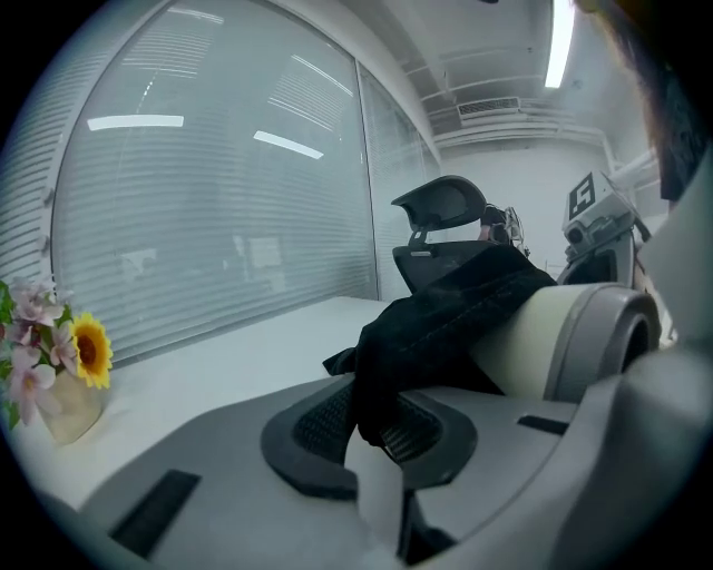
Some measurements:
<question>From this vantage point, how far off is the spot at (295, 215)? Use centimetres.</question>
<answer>49.5</answer>
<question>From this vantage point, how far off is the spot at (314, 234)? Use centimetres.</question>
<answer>56.0</answer>
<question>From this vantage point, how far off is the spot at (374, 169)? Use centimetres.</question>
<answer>80.4</answer>
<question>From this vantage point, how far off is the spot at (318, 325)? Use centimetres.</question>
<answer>37.7</answer>
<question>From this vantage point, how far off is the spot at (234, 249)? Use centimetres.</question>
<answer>36.2</answer>
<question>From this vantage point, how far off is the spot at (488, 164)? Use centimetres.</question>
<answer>184.5</answer>
